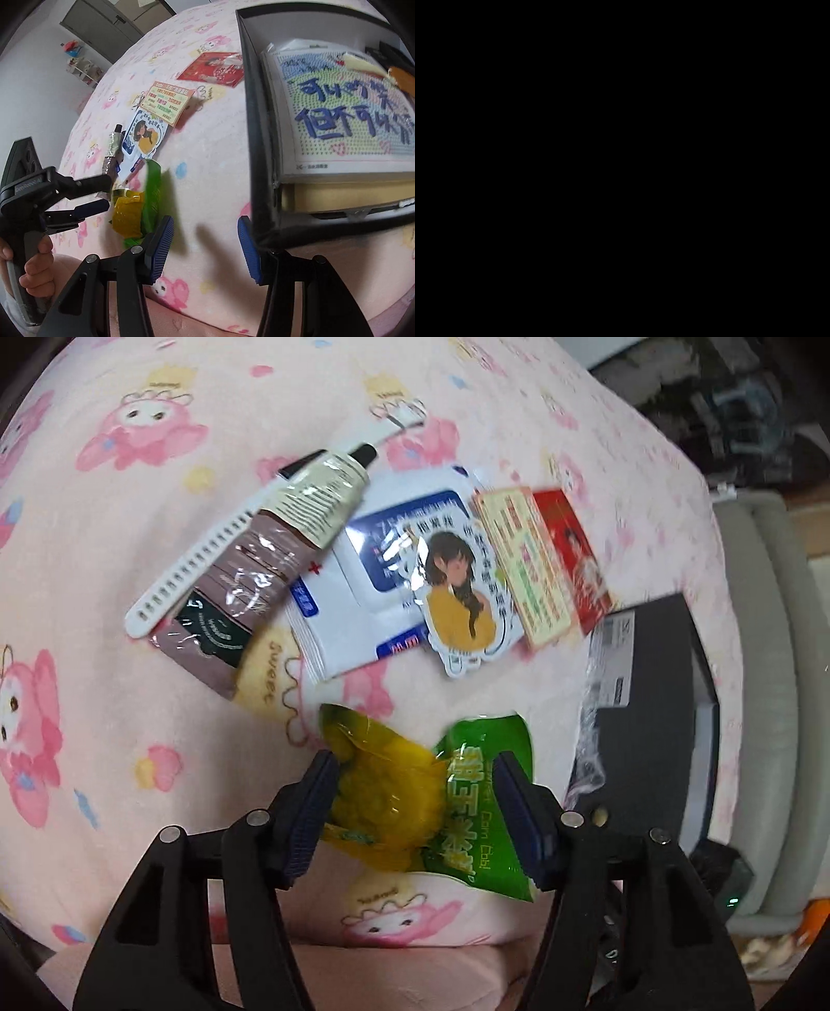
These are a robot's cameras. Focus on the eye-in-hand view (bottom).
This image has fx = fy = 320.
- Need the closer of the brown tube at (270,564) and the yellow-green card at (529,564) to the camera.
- The brown tube is nearer the lens.
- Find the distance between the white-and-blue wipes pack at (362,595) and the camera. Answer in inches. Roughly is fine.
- I'd say 6 inches.
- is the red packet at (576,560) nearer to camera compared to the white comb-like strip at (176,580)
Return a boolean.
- False
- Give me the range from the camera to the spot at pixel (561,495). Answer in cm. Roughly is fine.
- That's 27 centimeters.
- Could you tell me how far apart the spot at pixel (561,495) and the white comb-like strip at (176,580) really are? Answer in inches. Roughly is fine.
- They're about 13 inches apart.
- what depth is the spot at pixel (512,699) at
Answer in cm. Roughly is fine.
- Around 21 centimeters.
